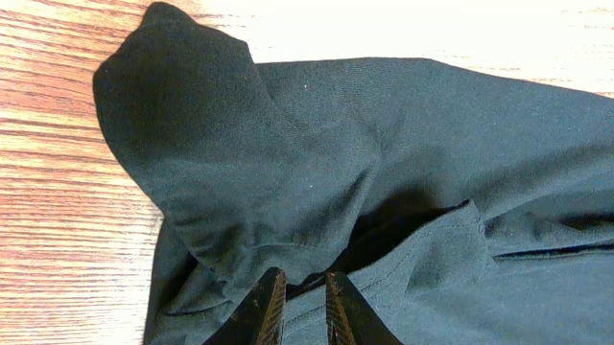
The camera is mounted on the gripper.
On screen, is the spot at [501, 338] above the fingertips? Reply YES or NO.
NO
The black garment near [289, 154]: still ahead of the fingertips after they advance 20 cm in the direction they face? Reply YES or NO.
NO
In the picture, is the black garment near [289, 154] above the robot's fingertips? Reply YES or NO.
YES
